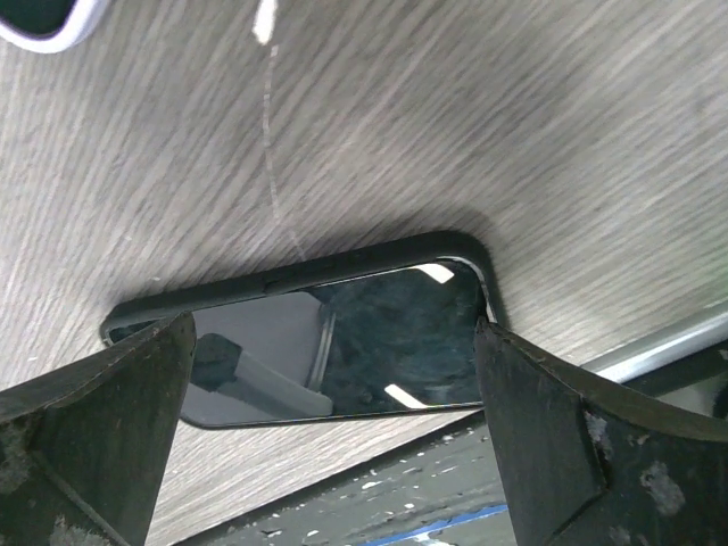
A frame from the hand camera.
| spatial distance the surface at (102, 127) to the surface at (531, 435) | 14.0 cm. |
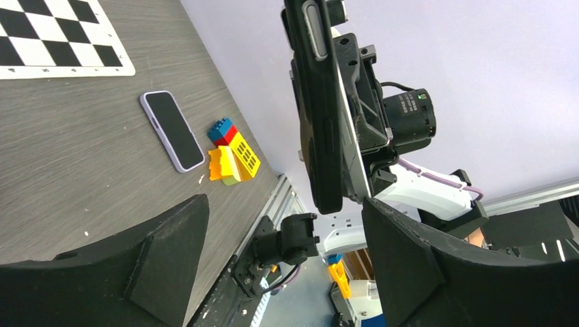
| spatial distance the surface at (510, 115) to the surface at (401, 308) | 78.4 cm. |
